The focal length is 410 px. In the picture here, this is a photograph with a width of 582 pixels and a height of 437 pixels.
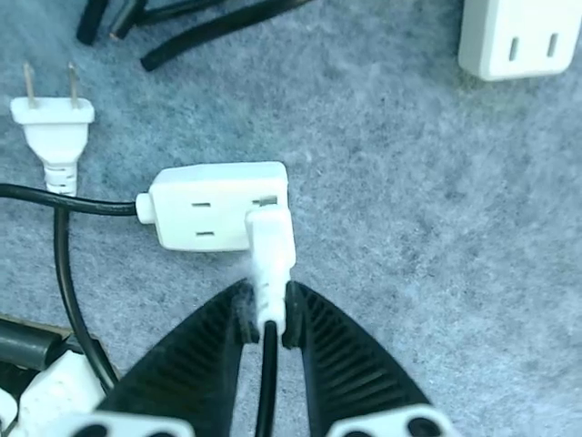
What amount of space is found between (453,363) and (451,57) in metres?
0.14

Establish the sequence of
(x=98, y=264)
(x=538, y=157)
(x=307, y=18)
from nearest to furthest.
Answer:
(x=307, y=18)
(x=538, y=157)
(x=98, y=264)

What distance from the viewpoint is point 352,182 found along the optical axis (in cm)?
16.0

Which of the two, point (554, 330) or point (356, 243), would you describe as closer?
point (356, 243)

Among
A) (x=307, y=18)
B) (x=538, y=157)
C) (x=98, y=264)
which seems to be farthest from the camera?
(x=98, y=264)

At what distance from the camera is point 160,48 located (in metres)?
0.14

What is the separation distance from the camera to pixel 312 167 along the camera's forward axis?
0.516ft

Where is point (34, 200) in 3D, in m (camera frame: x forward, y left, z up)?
(0.156, 0.102, 0.007)

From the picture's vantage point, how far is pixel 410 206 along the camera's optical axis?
165 mm

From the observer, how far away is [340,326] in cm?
10.7

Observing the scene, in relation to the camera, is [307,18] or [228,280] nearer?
[307,18]

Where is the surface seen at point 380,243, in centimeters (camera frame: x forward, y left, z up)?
(17.2, -3.3, -1.0)

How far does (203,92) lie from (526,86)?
114 millimetres

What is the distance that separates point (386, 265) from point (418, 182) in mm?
39

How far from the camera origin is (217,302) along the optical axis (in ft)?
0.38

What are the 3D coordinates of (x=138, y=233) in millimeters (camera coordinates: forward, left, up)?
(169, 68, -6)

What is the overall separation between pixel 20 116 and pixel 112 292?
0.08 m

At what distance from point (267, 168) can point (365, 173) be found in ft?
0.12

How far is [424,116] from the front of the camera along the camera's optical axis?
5.86 inches

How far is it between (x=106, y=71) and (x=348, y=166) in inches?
3.61

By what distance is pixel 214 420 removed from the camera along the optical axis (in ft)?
0.26

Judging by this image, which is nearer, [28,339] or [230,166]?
[230,166]

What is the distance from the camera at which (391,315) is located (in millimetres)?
188
